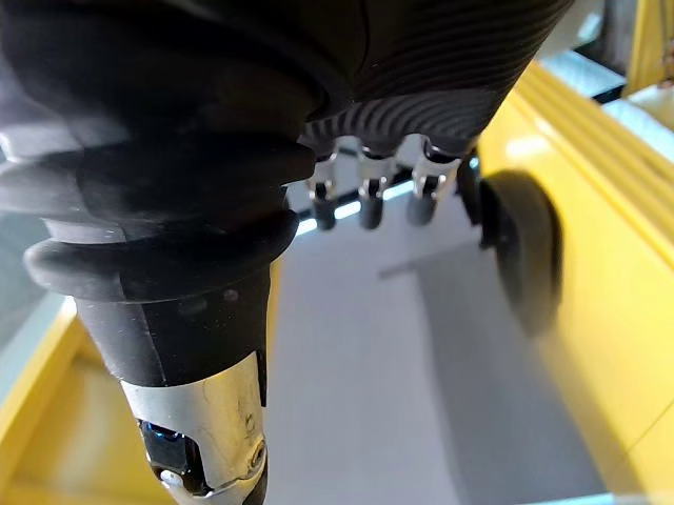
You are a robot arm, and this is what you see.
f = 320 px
point <257, 352> z distance from camera (inches): 3
Distance (point <231, 361>, point <399, 44>) (inches): 3
3D distance between point <257, 352> and point <503, 48> (inches): 3
point <503, 48> z-depth (inches): 3
